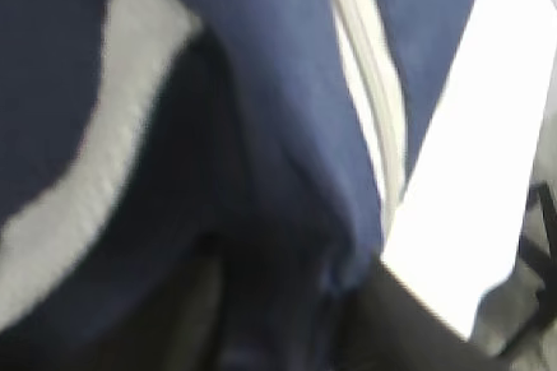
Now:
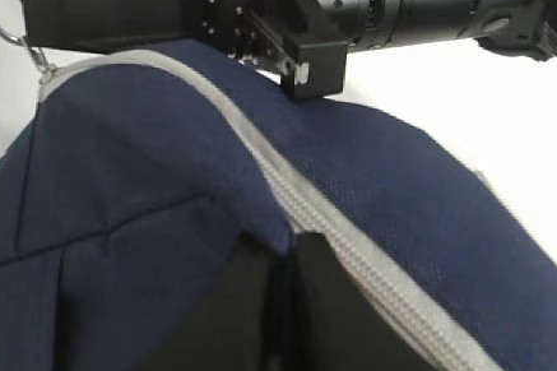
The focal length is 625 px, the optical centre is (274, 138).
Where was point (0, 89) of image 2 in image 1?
out of view
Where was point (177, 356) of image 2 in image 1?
on the gripper
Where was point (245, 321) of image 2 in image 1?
on the gripper
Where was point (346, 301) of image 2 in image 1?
on the gripper
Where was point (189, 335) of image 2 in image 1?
on the gripper
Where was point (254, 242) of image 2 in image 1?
on the gripper
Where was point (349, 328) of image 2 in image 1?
on the gripper
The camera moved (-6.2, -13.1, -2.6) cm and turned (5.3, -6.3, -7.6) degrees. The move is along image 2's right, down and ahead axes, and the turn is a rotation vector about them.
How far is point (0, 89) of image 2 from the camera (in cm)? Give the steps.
Same point in image 1: out of view, so can't triangulate
Estimated depth ≈ 32.8 cm
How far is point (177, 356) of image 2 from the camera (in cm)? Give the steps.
Same point in image 1: it moves with the camera, so can't triangulate
Estimated depth ≈ 7.5 cm
